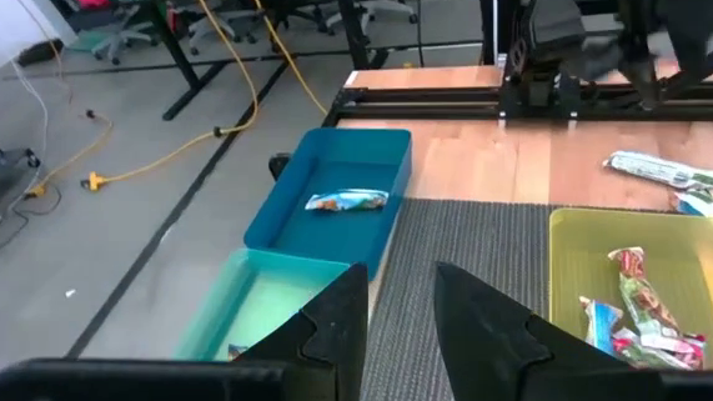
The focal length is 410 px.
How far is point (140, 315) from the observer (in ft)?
5.583

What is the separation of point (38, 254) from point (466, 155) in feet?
8.073

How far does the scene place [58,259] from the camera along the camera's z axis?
2.090 meters

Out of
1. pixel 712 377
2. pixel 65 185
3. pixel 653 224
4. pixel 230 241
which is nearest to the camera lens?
pixel 712 377

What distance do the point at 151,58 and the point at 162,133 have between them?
151.0 cm

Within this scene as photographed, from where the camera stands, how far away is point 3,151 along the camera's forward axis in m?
2.851

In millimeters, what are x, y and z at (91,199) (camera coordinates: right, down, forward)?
(-1602, -7, 2413)

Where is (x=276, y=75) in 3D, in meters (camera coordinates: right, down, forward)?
(-0.586, -0.913, 2.975)

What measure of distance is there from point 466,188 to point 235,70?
3.004 metres

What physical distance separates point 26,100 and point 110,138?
5.377 ft

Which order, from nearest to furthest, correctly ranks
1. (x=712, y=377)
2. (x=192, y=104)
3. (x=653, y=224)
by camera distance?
(x=712, y=377), (x=653, y=224), (x=192, y=104)

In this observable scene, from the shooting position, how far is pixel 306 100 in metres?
2.632

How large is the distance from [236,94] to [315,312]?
3079 millimetres

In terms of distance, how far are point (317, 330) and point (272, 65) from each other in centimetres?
327.0

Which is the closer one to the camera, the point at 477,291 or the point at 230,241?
the point at 477,291

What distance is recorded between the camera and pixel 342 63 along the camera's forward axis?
2.849m

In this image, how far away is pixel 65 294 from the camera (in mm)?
1899

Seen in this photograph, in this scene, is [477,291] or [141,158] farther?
[141,158]

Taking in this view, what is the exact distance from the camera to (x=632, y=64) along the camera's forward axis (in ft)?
1.363

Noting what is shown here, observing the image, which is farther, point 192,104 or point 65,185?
point 192,104

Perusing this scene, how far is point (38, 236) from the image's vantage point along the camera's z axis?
226.9 centimetres

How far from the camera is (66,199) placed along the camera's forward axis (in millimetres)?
2474

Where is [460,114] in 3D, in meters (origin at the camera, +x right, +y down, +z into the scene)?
(0.185, -0.153, 0.727)
